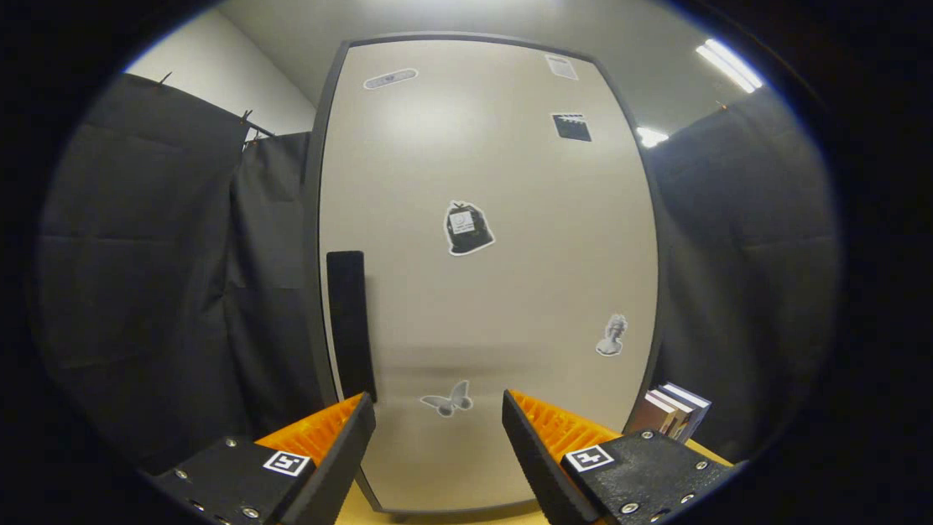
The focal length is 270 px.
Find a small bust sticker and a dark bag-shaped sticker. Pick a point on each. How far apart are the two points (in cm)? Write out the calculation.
Small bust sticker: at (611, 335), depth ≈ 24.7 cm
Dark bag-shaped sticker: at (469, 228), depth ≈ 24.0 cm
Difference in the image plane ≈ 19.6 cm
Depth difference = 24.7 - 24.0 = 0.7 cm
Total distance = √(difference in the image plane² + depth difference²) = √(19.6² + 0.7²) = 19.6 cm
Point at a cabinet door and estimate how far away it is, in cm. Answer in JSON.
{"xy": [483, 175], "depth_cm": 23.7}
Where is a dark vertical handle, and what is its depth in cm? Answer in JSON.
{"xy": [348, 323], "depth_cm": 22.7}
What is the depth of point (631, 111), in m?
0.22
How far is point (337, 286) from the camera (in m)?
0.23
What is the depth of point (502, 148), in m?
0.23
